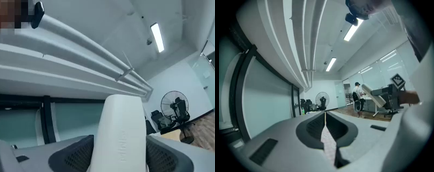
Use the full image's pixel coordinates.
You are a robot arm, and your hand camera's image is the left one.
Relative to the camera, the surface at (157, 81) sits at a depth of 2.854 meters.
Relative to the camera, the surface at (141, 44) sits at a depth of 2.337 meters.
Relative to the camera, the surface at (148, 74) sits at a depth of 3.147 meters.
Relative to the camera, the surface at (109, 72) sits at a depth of 1.290 meters.
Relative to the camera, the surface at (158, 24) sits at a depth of 1.779 meters.
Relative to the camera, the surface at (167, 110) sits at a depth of 1.652 meters.
